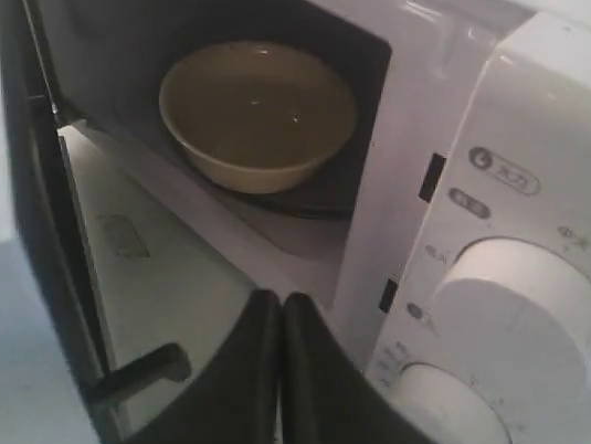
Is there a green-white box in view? No
Say the depth of the spot at (143, 292). 0.363 meters
